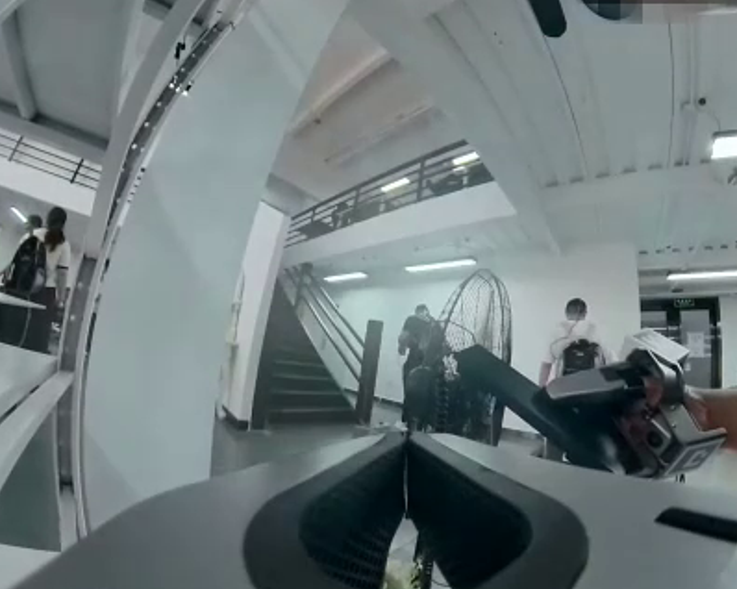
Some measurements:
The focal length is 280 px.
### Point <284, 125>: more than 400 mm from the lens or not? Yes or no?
yes

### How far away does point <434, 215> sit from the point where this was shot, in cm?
That's 312.5 cm.

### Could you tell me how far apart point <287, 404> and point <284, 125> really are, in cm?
297.8 cm or so.

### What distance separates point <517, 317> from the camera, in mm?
The camera is 3278 mm from point <517, 317>.

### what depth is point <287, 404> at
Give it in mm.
That's 2980 mm.

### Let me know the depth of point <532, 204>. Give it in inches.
It's roughly 89.2 in from the lens.

